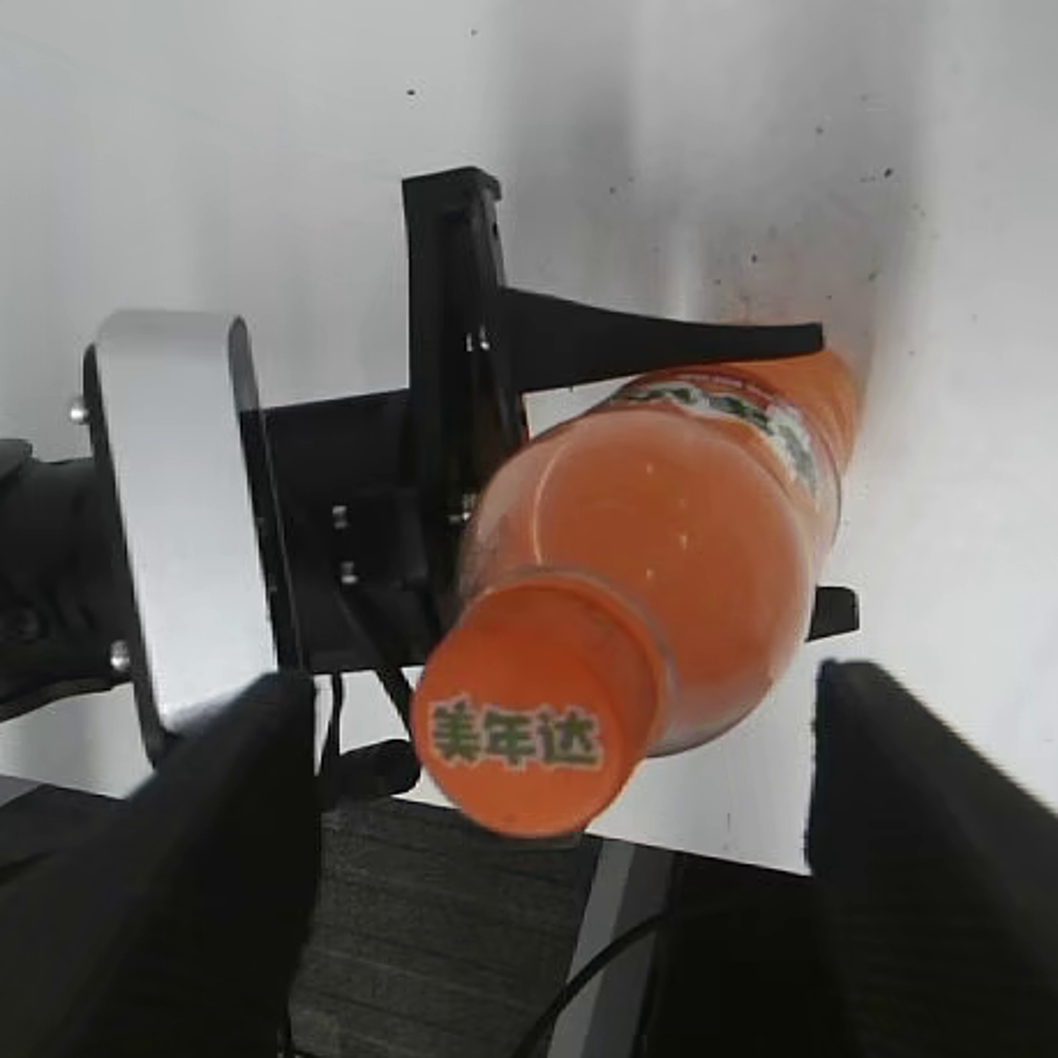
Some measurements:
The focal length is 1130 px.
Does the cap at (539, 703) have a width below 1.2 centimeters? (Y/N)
N
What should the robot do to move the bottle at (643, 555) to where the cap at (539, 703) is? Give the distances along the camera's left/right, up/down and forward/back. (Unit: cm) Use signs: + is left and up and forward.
(1.4, -1.7, -2.8)
